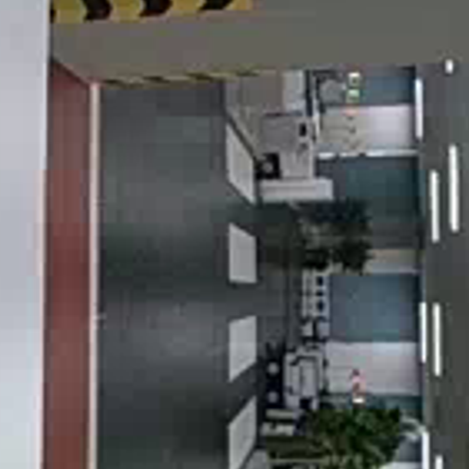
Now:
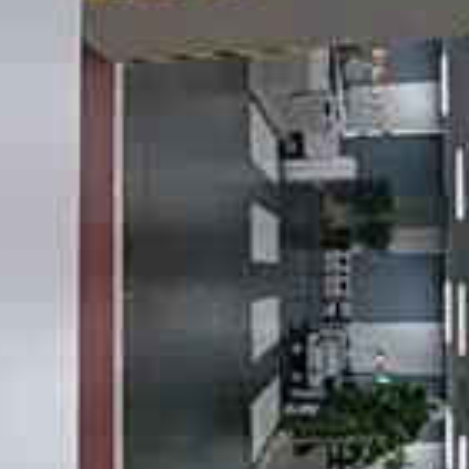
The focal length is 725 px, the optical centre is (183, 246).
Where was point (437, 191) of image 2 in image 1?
[412, 212]
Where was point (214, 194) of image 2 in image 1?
[190, 214]
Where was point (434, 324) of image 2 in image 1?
[410, 344]
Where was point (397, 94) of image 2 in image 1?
[371, 117]
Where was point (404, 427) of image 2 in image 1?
[379, 447]
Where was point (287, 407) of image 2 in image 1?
[264, 427]
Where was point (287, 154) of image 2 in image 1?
[263, 175]
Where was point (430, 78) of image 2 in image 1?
[405, 101]
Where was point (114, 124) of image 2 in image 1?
[90, 145]
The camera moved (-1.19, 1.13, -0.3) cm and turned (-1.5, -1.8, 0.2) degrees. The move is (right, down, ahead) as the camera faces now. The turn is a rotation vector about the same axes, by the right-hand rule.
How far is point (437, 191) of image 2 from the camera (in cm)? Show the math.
Match in image 1: (412, 212)
Lens distortion: small
Without the rotation = (412, 212) rotated by (1.5, 1.8, -0.2) degrees = (438, 192)
Shift in x = 438 − 437 = 1 px, too small to triangulate
Estimated depth ≈ 1048.9 cm
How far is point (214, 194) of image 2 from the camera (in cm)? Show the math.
Match in image 1: (190, 214)
Lens distortion: small
Without the rotation = (190, 214) rotated by (1.5, 1.8, -0.2) degrees = (213, 195)
Shift in x = 213 − 214 = -1 px, too small to triangulate
Estimated depth ≈ 522.4 cm
